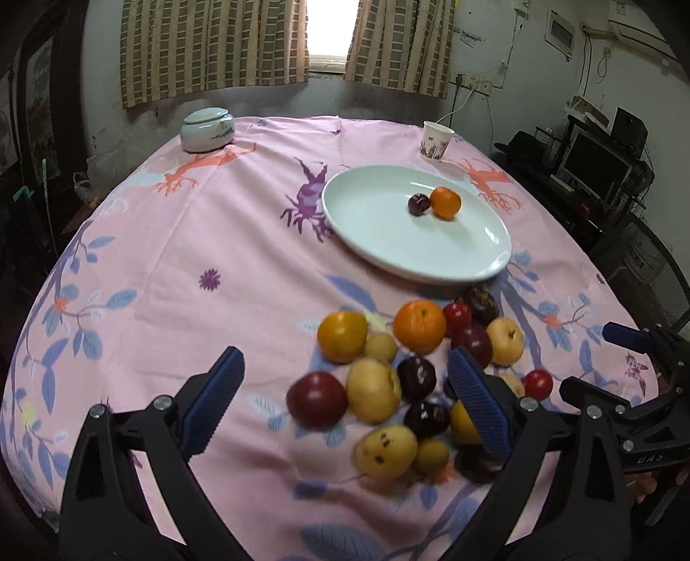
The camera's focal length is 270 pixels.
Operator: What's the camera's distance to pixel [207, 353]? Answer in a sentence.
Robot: The camera is 7.6 inches from pixel [207, 353].
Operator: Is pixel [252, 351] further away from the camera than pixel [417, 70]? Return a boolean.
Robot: False
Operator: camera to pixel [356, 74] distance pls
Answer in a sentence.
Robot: That's 34.1 inches.
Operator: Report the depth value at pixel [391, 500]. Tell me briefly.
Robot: Looks like 4.5 inches.
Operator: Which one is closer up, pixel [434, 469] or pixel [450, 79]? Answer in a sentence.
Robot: I'd say pixel [434, 469].
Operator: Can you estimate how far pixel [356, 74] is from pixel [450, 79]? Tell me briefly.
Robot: Just about 19.5 inches.
